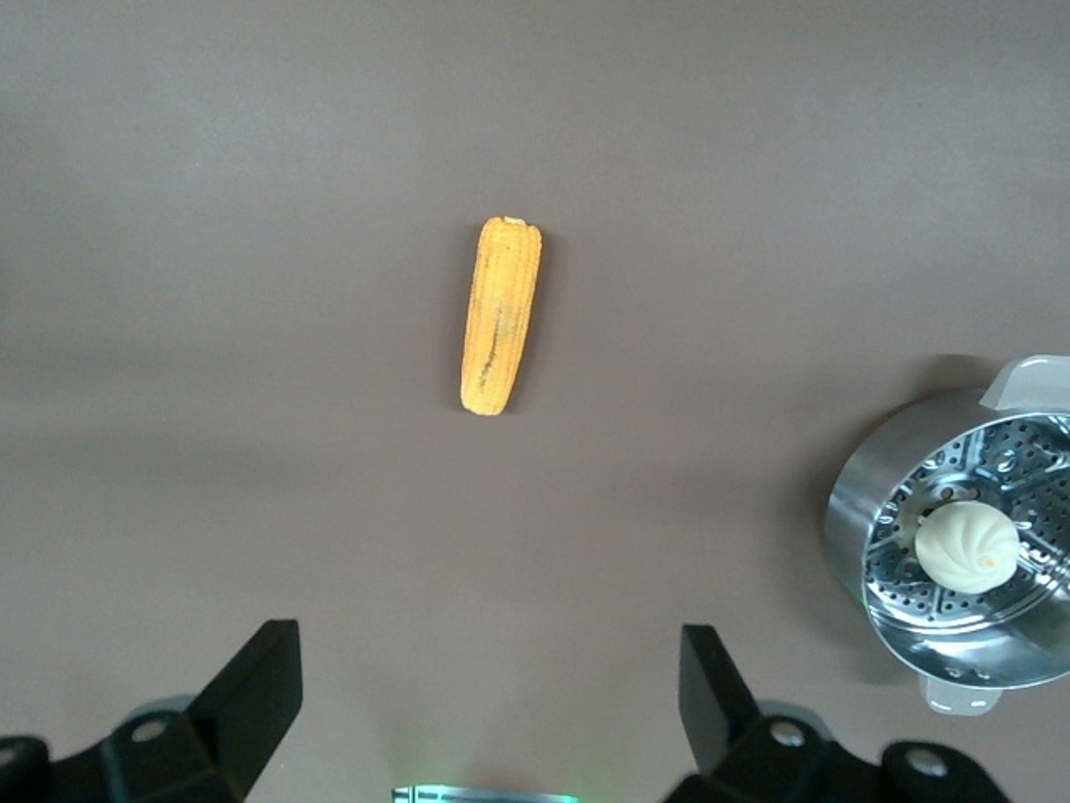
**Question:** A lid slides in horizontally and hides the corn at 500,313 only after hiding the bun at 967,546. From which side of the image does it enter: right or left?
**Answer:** right

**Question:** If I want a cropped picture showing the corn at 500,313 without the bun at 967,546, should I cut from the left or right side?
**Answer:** right

